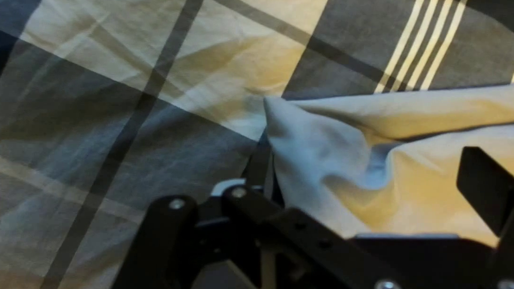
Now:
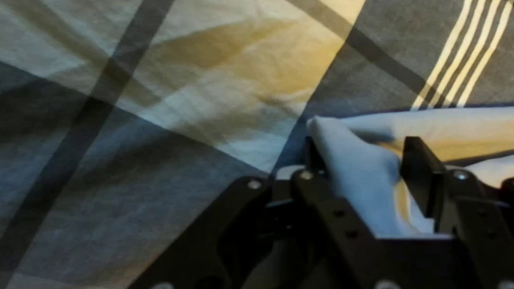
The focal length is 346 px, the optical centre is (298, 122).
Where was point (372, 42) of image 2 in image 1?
[330, 45]
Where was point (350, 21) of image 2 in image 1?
[309, 33]
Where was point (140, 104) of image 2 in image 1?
[172, 96]
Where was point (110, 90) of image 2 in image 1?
[154, 88]
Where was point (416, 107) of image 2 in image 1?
[378, 92]
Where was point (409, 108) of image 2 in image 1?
[371, 93]
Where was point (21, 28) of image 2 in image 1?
[108, 55]
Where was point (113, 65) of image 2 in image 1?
[155, 73]
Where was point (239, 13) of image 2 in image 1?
[228, 35]
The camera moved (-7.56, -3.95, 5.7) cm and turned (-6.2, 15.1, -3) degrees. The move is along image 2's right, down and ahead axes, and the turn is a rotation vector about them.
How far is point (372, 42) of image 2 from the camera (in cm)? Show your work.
Same point in image 1: (330, 45)
Lens distortion: small
Without the rotation = (330, 45) rotated by (6.2, -15.1, 3) degrees = (243, 3)
Disparity in x = 243 - 372 = -129 px
Pixels from centre = 243 - 298 = -55 px
Depth = (focal length · move right - pixels from centre · move ahead) / disparity = (346 · (-7.56) - (-55) · 5.7) / (-129) = (-2615.76 - (-313.5)) / (-129) = -2302.26 / (-129) = 17.8 cm
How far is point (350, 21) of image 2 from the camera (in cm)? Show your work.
Same point in image 1: (309, 33)
Lens distortion: small
Without the rotation = (309, 33) rotated by (6.2, -15.1, 3) degrees = (221, -13)
Disparity in x = 221 - 350 = -129 px
Pixels from centre = 221 - 298 = -77 px
Depth = (focal length · move right - pixels from centre · move ahead) / disparity = (346 · (-7.56) - (-77) · 5.7) / (-129) = (-2615.76 - (-438.9)) / (-129) = -2176.86 / (-129) = 16.9 cm
